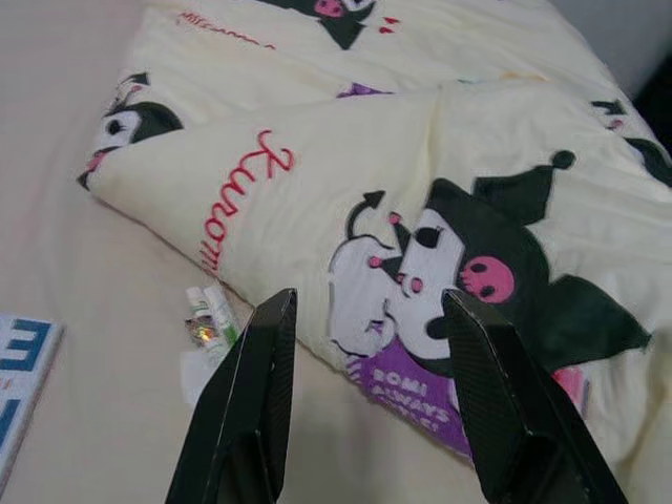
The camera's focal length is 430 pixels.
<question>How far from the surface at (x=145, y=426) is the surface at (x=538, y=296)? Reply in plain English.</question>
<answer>In the real scene, the surface at (x=538, y=296) and the surface at (x=145, y=426) are separated by 30.8 cm, point to point.</answer>
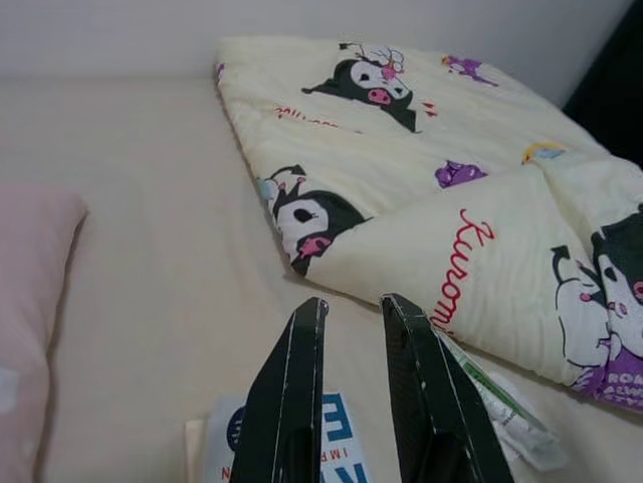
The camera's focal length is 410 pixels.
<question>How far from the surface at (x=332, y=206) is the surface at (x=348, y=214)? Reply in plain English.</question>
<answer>In the real scene, the surface at (x=348, y=214) and the surface at (x=332, y=206) are separated by 2.2 cm, point to point.</answer>
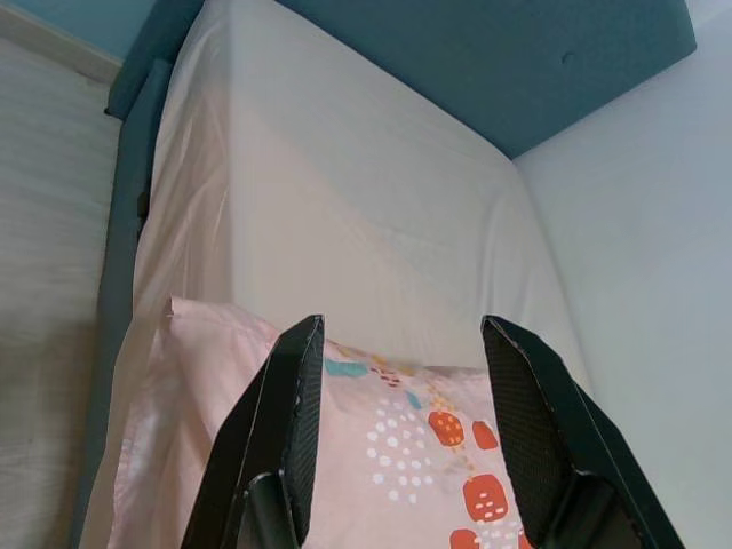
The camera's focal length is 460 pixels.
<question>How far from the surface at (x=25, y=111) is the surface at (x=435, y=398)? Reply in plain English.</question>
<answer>In the real scene, the surface at (x=435, y=398) and the surface at (x=25, y=111) are separated by 89.5 cm, point to point.</answer>
